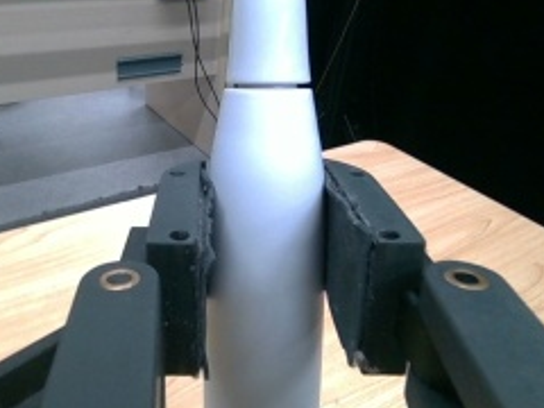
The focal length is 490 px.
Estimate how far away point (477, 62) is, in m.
1.143
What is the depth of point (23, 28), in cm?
121.6
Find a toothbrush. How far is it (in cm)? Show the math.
Pixel: (266, 243)
Edges: (209, 174), (323, 175)
Size in pixels = √((323 - 209)² + (175 - 174)²) = 114 px
Real size ≈ 2.1 cm
Distance from the camera = focal length · real size / size in pixels = 490 · 2.1 / 114 = 9.0 cm
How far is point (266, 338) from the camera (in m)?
0.090
